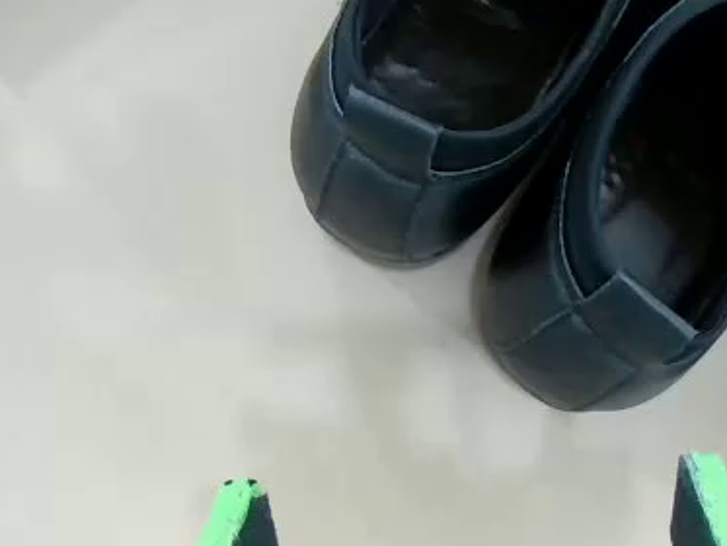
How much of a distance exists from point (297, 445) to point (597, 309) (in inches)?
4.91

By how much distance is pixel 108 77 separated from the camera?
0.868 feet

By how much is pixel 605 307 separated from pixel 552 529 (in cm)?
11.6

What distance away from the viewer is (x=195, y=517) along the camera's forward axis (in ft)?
0.780

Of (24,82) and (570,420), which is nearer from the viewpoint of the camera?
(570,420)

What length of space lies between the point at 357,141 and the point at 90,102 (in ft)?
0.485

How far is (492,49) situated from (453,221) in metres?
0.088

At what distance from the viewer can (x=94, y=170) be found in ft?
0.847

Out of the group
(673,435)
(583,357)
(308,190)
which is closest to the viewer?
(583,357)

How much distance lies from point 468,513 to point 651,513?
7.0 cm

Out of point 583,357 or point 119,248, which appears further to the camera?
point 119,248

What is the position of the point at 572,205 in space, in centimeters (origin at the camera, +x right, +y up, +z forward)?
(5.0, 1.7, 16.7)

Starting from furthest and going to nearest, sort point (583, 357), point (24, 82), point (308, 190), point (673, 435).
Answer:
point (24, 82) → point (673, 435) → point (308, 190) → point (583, 357)

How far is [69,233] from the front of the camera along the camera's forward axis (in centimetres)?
25.4

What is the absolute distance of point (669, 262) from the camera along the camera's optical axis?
225 mm

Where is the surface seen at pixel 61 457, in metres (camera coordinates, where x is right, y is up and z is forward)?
(-0.114, -0.066, 0.241)

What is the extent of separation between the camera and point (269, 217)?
25.5 centimetres

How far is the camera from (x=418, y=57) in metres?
0.240

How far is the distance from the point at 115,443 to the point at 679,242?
212mm

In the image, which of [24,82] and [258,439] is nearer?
[258,439]

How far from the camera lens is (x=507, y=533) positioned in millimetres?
236

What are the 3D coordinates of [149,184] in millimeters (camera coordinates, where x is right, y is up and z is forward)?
(-81, 34, 257)

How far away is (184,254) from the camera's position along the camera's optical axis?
0.830 feet
